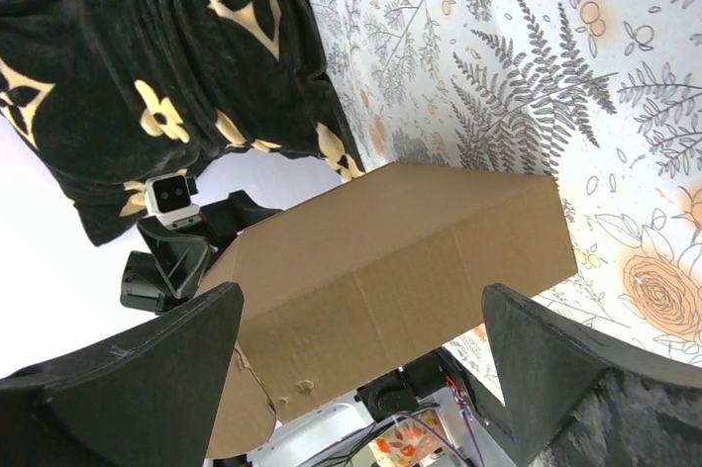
(1) Is the box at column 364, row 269 left or right of the gripper, and by how much?
Solution: Probably 0.1 cm to the right.
(2) how far is the box in front of gripper along the direction its pointing
Solution: 3.6 cm in the pointing direction.
